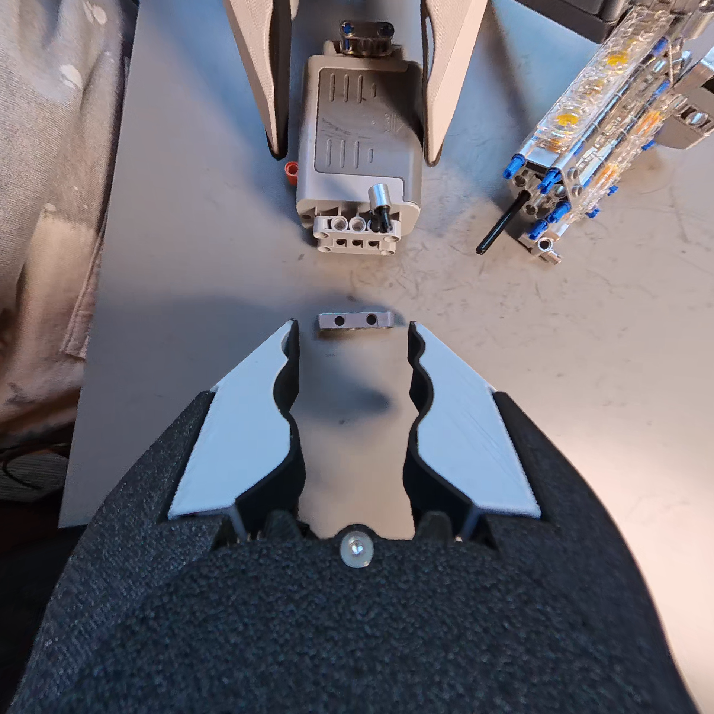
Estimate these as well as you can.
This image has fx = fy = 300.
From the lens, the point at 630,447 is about 15.8 centimeters away.
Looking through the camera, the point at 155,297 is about 15.7 centimeters away.
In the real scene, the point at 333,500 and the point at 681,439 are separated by 18.6 centimeters, point to point.
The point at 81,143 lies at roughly 15.0 centimeters from the camera.
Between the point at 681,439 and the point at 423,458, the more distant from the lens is the point at 681,439.
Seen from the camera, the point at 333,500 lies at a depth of 15.5 centimeters.
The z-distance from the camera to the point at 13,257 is 13.4 centimeters.
